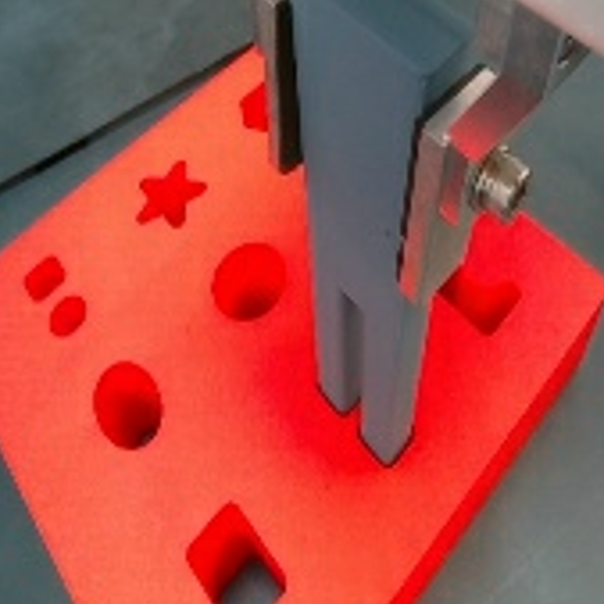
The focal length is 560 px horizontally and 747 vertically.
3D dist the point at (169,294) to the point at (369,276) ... 13.7 centimetres
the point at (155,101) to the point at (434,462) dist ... 30.2 centimetres
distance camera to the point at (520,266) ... 25.3 centimetres
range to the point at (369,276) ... 15.9 centimetres
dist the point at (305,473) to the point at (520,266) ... 12.2 centimetres
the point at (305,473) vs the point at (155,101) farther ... the point at (155,101)
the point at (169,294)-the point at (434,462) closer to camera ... the point at (434,462)
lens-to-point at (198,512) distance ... 21.8 centimetres
